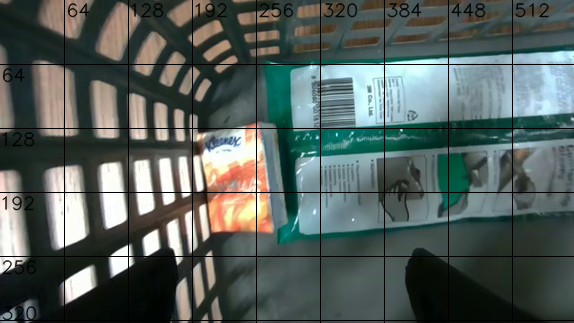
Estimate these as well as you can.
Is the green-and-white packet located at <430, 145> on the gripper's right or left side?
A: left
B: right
B
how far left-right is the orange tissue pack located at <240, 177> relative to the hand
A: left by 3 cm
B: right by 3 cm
A
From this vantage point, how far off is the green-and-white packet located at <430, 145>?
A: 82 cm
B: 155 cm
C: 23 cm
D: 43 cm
C
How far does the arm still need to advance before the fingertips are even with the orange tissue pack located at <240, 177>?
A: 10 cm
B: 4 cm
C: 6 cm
A
